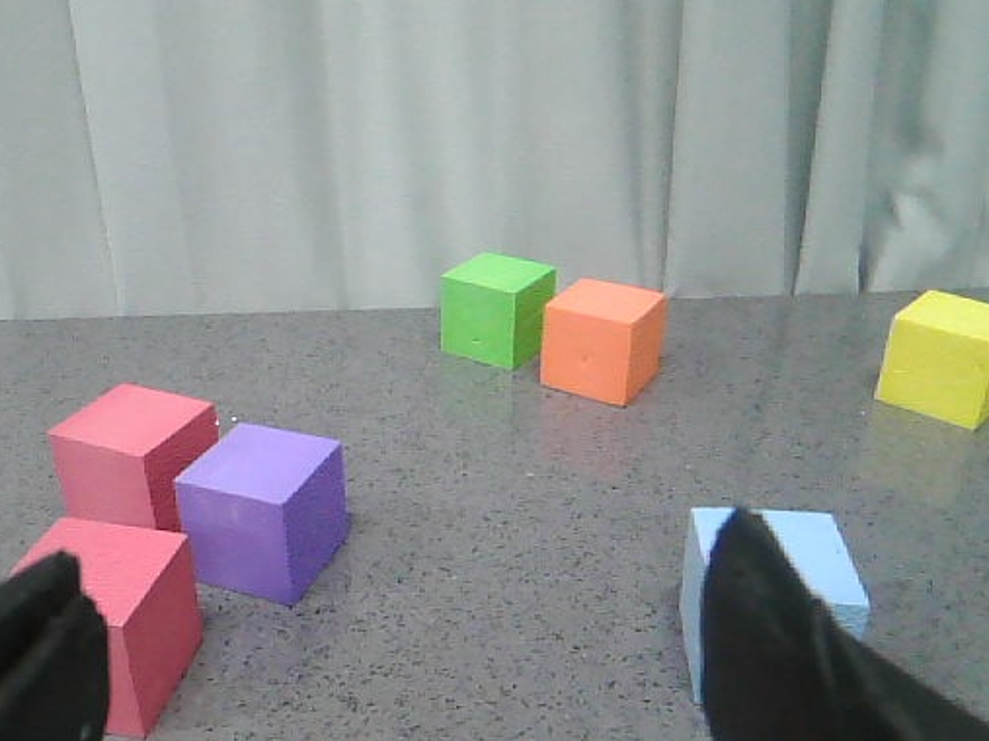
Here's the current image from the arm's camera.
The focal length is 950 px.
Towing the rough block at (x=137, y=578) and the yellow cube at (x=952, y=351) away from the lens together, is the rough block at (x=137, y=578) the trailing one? yes
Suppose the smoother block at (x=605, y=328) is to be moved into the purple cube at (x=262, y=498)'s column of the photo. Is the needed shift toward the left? yes
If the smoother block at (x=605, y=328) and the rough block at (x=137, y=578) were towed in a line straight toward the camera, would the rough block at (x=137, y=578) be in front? yes
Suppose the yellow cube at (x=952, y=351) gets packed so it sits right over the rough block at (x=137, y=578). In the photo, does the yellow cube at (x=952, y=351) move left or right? left
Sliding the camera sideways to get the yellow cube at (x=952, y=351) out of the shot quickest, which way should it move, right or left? left
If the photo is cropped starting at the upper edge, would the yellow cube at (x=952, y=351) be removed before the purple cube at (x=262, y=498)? yes
